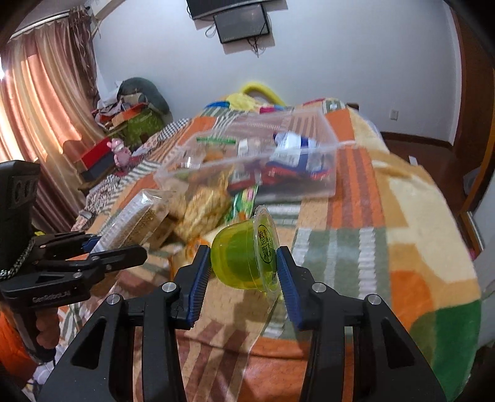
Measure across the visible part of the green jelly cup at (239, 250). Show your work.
Real size ~ 3.8 cm
Edge pixels: (211, 251), (276, 250)
Apparent size = sqrt((276 - 211)**2 + (251 - 250)**2) = 65 px
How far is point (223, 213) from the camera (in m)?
0.227
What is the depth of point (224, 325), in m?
0.140
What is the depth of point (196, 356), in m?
0.122
